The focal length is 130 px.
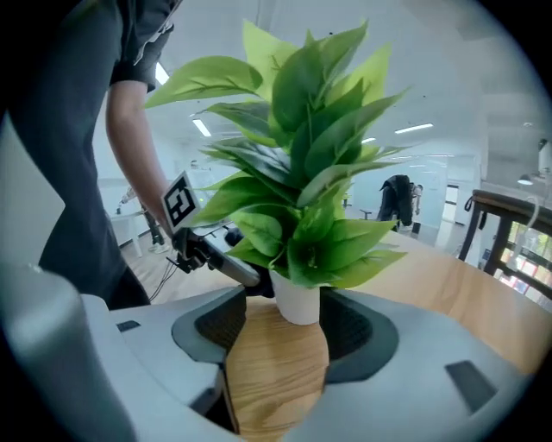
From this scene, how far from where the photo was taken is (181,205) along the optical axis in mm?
166

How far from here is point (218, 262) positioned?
169 millimetres

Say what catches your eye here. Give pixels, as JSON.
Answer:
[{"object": "small white pot", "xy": [296, 299]}]

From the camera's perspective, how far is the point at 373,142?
3.751m

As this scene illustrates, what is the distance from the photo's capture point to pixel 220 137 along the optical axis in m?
4.094

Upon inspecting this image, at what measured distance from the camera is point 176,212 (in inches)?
6.62

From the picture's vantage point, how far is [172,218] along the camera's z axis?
0.171m

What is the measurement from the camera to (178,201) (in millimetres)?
167
